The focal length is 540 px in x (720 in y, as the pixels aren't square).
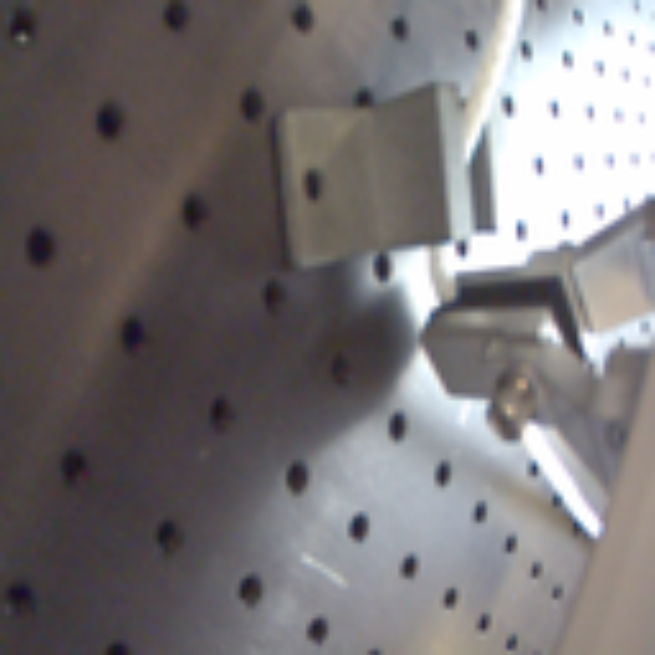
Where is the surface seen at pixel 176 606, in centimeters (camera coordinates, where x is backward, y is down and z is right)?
(-11.8, 4.9, -3.7)

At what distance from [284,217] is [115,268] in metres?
0.04

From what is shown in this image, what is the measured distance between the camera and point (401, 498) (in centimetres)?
15.9

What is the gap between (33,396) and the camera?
3.86 inches

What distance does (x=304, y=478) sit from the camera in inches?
5.54

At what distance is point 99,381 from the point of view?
10.6cm

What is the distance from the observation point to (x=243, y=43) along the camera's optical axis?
0.12m

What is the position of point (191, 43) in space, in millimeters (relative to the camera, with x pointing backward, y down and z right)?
(-116, -50, -33)

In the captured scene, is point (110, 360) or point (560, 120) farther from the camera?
point (560, 120)

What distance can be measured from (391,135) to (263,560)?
8.9 centimetres

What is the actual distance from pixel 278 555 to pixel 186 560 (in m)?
0.03

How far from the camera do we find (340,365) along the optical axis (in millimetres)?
152

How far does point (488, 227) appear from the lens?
0.459 ft

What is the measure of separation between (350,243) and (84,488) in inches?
3.15

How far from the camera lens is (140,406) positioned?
11.2cm

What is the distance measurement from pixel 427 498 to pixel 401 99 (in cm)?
9.2

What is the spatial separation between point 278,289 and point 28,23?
77 millimetres

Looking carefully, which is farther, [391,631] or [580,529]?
[580,529]

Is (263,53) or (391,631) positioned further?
(391,631)

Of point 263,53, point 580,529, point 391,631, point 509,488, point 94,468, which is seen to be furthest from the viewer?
point 580,529

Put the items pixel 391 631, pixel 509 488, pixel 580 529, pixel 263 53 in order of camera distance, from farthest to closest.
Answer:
pixel 580 529 → pixel 509 488 → pixel 391 631 → pixel 263 53

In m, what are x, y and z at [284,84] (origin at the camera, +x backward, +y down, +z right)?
(-0.131, -0.047, -0.012)

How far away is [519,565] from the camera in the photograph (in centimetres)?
20.1
